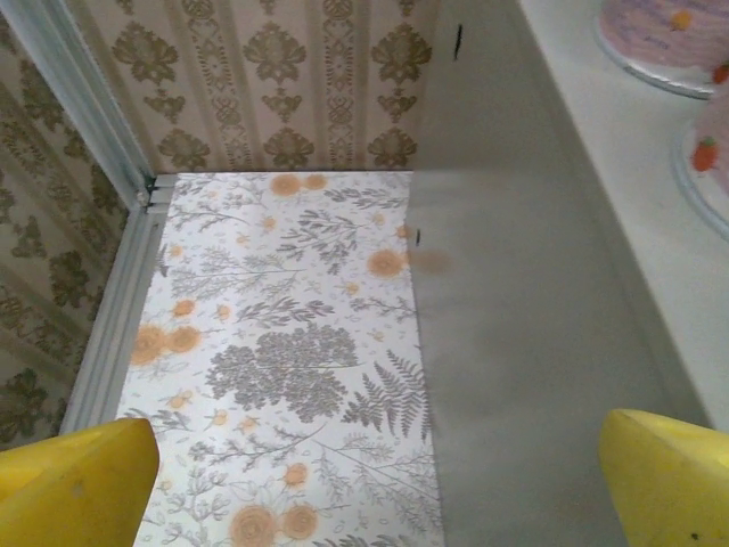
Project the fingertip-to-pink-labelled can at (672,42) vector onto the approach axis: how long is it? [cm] Close to 10.3cm.
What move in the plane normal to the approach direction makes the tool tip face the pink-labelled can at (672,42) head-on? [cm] 10.3cm to the right and 7.8cm up, roughly.
